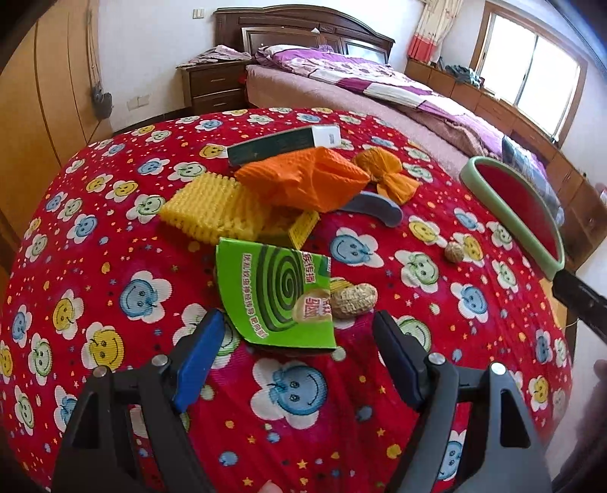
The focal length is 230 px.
Question: Wider than 2.6 centimeters? I mean the green spiral-print card.
Answer: yes

Question: If you measured from the camera, would the green spiral-print card or the red smiley-print cloth desk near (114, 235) be closer?
Answer: the green spiral-print card

Question: Find the distance between the dark wooden bed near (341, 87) and the camera. Measure in cm.
Answer: 95.5 centimeters

